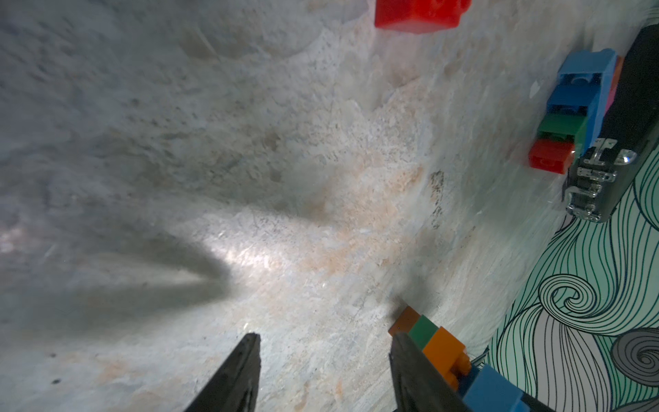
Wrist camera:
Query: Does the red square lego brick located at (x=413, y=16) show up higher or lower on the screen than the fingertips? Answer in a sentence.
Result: The red square lego brick located at (x=413, y=16) is higher in the picture.
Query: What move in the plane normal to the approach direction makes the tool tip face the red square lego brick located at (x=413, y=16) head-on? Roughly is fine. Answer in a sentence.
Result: Centering the claw on the red square lego brick located at (x=413, y=16) means moving it 0.03 meters right and 0.11 meters up.
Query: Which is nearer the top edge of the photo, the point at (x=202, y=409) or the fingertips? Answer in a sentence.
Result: The fingertips are closer to the top edge than the point at (x=202, y=409).
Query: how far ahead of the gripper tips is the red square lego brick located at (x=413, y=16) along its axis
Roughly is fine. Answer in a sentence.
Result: Moving straight along its axis, the tool tip reaches the level of the red square lego brick located at (x=413, y=16) after 0.04 meters.
